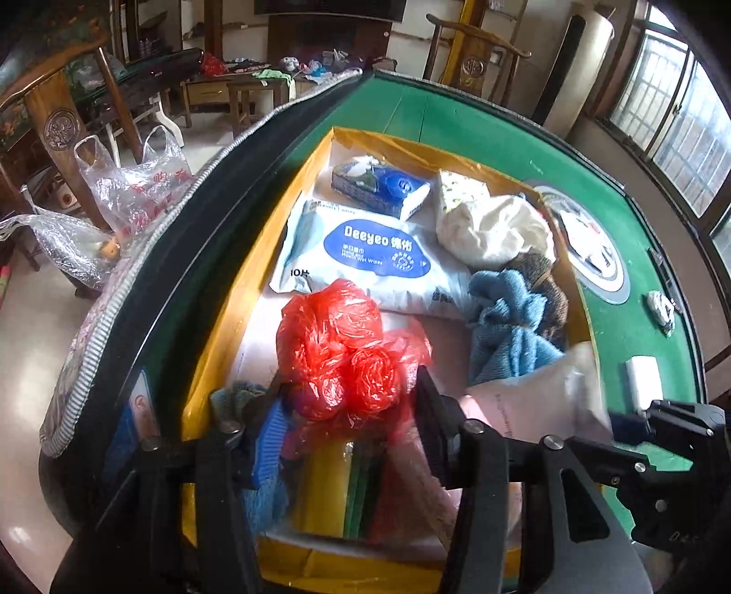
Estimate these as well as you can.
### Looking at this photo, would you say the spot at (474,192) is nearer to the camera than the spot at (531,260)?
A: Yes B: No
B

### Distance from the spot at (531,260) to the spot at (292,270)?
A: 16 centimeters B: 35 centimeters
A

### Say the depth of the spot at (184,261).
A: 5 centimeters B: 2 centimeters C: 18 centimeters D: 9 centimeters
C

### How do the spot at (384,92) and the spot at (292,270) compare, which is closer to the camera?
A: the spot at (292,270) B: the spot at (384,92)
A

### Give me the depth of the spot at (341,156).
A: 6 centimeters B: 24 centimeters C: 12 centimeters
B

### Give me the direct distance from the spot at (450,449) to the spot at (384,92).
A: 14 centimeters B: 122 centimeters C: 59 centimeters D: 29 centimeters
C

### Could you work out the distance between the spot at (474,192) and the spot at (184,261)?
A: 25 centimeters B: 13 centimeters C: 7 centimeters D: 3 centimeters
A

